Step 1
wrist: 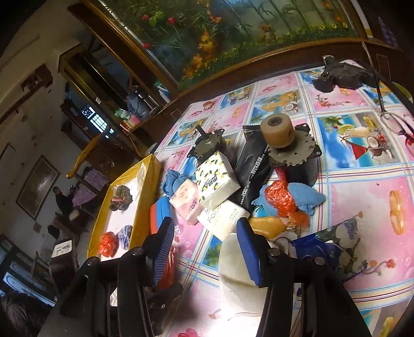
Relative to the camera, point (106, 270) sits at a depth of 63 mm.
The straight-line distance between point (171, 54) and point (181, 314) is 1676 mm.
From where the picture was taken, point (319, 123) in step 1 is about 215 mm away.
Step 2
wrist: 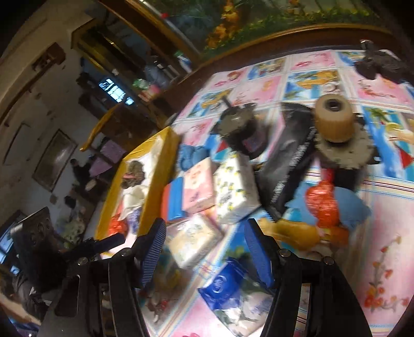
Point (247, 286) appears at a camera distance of 110 mm.
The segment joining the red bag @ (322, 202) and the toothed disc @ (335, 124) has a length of 66 mm.
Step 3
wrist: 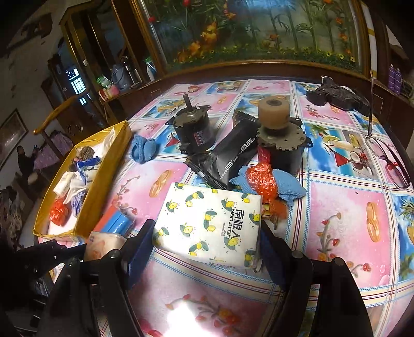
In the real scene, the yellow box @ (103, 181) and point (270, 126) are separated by 277 mm, point to point.
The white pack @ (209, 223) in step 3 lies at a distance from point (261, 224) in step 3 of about 37 mm.
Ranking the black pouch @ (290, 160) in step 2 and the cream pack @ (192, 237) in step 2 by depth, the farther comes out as the cream pack.
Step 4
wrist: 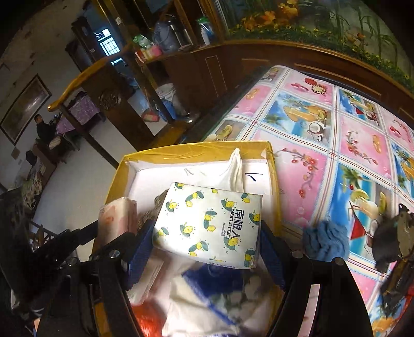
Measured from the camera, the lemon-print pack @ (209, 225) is 102 mm away.
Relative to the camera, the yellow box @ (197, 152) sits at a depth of 224 mm.
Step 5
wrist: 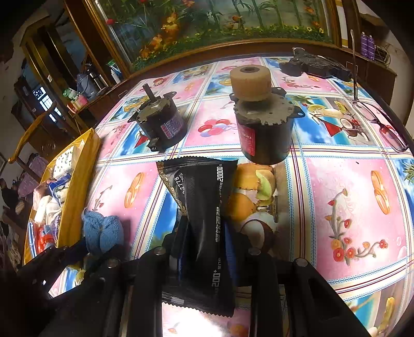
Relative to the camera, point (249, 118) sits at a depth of 123 mm.
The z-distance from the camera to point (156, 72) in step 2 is 1405 mm.
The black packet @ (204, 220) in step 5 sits 103 mm from the camera.
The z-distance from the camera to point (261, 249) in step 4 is 95 mm.
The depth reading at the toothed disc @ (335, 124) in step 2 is 73 mm.
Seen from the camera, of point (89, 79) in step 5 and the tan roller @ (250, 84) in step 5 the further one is point (89, 79) in step 5.
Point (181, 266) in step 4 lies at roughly 174 mm from the camera.
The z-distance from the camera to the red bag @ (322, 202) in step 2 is 106 mm.
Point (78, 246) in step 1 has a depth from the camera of 2875 mm.
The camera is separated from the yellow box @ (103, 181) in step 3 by 248 mm.
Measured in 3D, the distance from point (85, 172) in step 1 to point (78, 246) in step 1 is 2044 mm.
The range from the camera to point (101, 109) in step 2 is 3429 mm.
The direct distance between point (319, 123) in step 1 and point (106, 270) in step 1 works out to 332 mm.
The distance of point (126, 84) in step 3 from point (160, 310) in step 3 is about 1913 mm.
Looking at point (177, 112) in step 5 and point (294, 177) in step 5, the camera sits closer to point (294, 177) in step 5.
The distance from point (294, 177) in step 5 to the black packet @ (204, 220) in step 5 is 101 mm.
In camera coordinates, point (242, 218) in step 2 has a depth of 183 mm.
